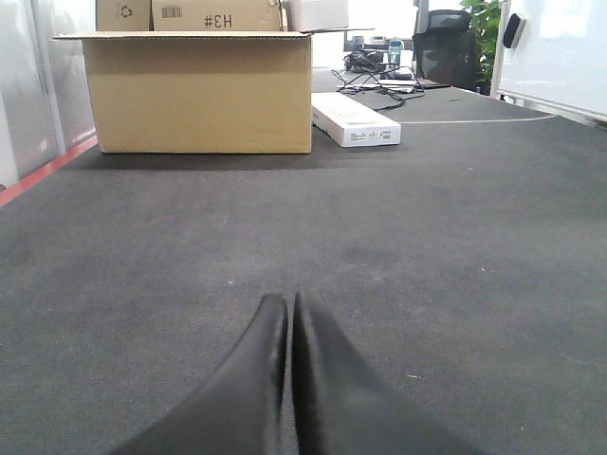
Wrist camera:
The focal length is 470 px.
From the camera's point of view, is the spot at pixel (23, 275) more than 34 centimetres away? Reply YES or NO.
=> YES
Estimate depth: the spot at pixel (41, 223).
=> 65.4 centimetres
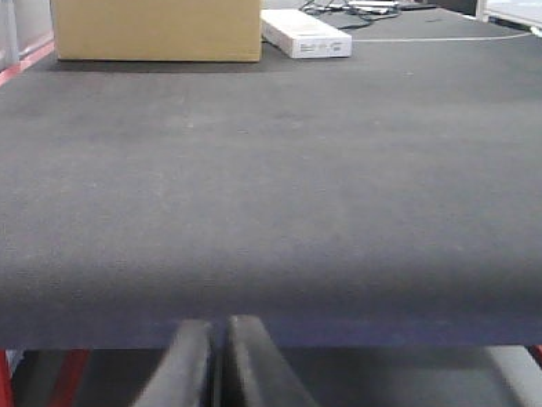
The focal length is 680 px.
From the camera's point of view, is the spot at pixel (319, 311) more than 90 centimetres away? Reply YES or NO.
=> NO
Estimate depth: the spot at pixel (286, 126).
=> 99.4 centimetres
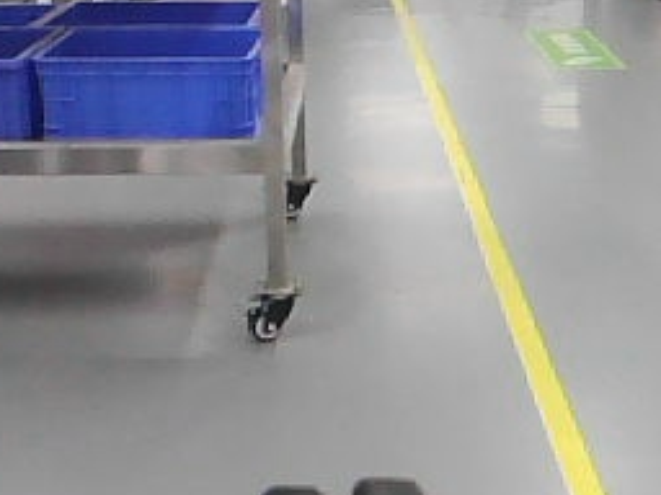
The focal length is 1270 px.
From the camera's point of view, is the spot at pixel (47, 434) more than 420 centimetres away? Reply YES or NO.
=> NO
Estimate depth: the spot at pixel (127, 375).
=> 228.9 centimetres
